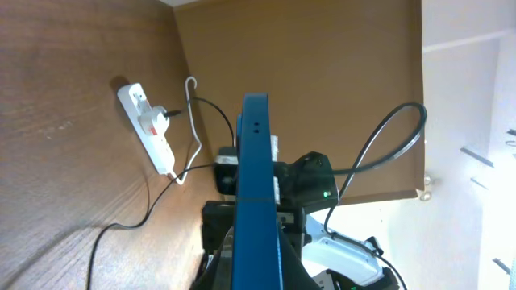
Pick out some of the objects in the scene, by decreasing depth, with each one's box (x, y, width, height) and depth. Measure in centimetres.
1. brown cardboard panel: [176, 0, 248, 197]; 89.8 cm
2. white plug adapter: [139, 106, 30, 30]; 51.2 cm
3. white power strip: [117, 83, 58, 92]; 50.7 cm

